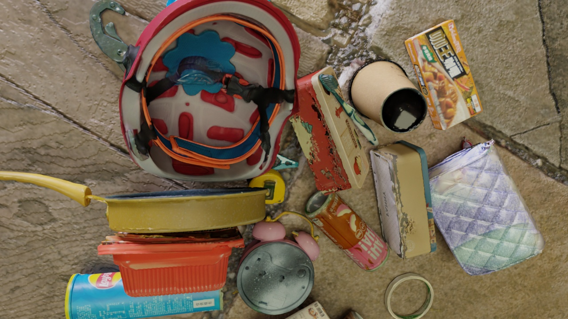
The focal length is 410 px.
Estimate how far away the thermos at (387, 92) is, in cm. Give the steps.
Edge pixels: (358, 68), (417, 127)
Physical span parallel to the image plane ≈ 11.7 cm
Span in pixels = √((417 - 358)² + (127 - 68)²) = 83 px
Depth = focal length × physical span / span in pixels = 410 × 11.7 / 83 = 57.8 cm
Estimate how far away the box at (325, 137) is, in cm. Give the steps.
Edge pixels: (303, 76), (347, 189)
Physical span parallel to the image plane ≈ 17.3 cm
Span in pixels = √((347 - 303)² + (189 - 76)²) = 121 px
Depth = focal length × physical span / span in pixels = 410 × 17.3 / 121 = 58.6 cm
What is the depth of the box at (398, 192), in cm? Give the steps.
Edge pixels: (395, 142), (413, 257)
Physical span parallel to the image plane ≈ 17.9 cm
Span in pixels = √((413 - 395)² + (257 - 142)²) = 116 px
Depth = focal length × physical span / span in pixels = 410 × 17.9 / 116 = 63.3 cm
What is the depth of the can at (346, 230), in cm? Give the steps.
Edge pixels: (312, 195), (382, 264)
Physical span parallel to the image plane ≈ 15.3 cm
Span in pixels = √((382 - 312)² + (264 - 195)²) = 98 px
Depth = focal length × physical span / span in pixels = 410 × 15.3 / 98 = 64.0 cm
